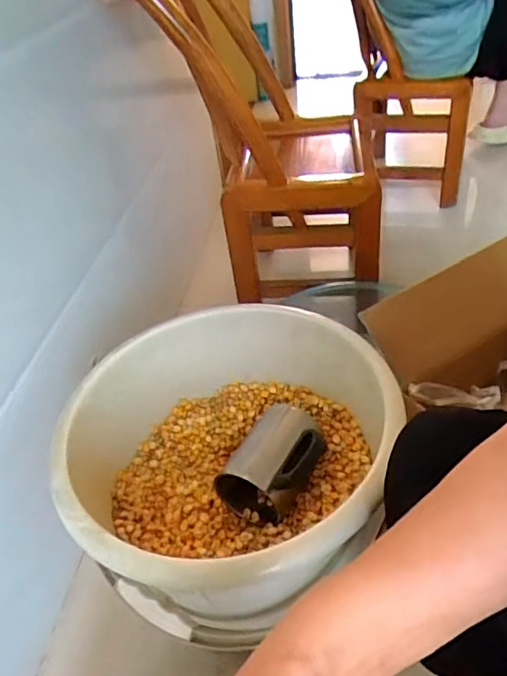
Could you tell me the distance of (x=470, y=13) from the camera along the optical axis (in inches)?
44.44

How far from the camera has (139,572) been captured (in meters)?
0.42

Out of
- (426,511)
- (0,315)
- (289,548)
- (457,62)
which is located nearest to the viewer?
(426,511)

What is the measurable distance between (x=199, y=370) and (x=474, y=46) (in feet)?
3.25

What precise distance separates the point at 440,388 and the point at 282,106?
73.0cm

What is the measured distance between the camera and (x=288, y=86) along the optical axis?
2204mm

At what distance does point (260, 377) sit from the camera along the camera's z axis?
707 mm

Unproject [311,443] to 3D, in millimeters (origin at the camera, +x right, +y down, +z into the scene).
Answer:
(62, 113, 566)

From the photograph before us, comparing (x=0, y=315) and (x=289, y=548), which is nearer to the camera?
(x=289, y=548)

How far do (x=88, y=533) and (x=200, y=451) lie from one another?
242 millimetres

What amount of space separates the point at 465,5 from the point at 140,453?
1134mm

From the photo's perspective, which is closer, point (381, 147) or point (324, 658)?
point (324, 658)

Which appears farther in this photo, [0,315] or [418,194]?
[418,194]

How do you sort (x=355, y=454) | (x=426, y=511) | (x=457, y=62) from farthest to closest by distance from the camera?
(x=457, y=62), (x=355, y=454), (x=426, y=511)

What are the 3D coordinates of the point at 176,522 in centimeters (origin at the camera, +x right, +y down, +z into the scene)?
(-8.2, 19.7, 56.7)

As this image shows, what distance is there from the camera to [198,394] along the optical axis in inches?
28.06

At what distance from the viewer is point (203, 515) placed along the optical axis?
57.5 cm

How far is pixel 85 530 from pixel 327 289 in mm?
666

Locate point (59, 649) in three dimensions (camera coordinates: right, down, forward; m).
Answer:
(-0.247, 0.398, 0.680)

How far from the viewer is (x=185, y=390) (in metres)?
0.70

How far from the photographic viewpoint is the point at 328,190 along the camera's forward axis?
90.2cm

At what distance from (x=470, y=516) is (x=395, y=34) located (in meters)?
1.20

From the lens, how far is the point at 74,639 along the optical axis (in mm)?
693
